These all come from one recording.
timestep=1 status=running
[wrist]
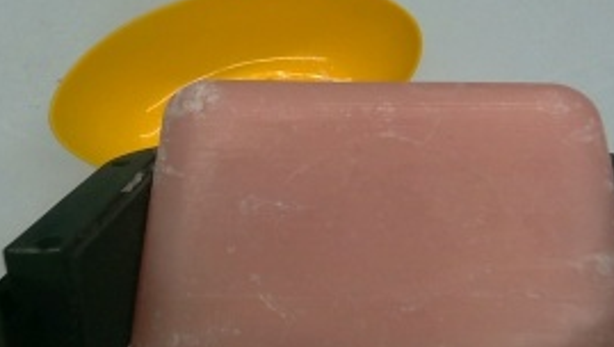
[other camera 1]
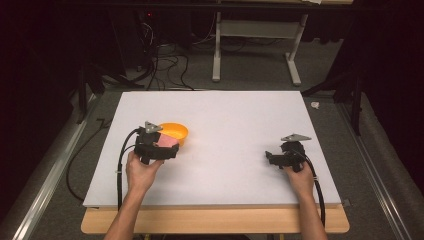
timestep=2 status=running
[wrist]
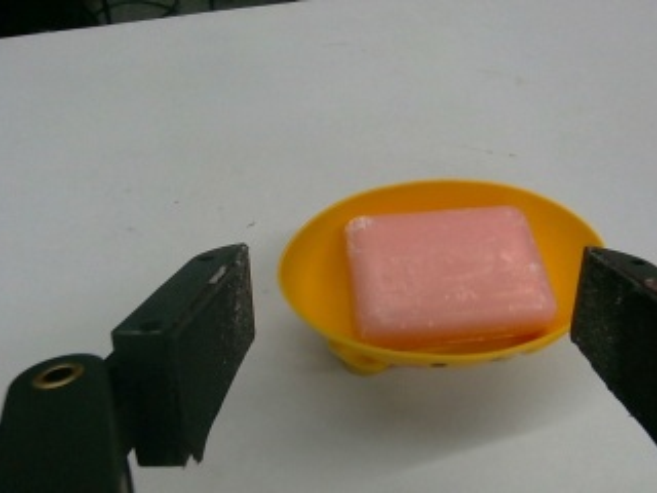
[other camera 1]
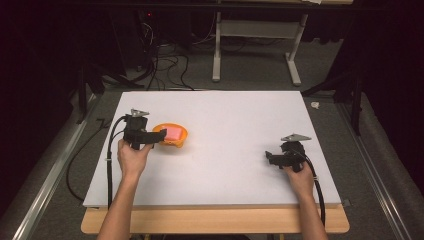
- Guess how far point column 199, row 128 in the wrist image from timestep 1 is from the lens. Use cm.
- 8 cm
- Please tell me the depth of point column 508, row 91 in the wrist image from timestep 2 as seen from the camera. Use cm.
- 29 cm
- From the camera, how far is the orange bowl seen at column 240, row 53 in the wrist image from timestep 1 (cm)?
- 20 cm
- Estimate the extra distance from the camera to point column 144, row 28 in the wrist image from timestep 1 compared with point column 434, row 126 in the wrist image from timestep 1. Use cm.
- 10 cm
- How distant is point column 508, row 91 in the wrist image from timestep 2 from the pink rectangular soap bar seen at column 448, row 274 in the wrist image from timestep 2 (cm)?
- 19 cm
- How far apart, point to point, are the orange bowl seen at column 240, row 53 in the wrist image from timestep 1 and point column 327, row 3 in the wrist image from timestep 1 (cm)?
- 4 cm
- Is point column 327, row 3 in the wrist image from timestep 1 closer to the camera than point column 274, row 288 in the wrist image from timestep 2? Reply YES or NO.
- YES
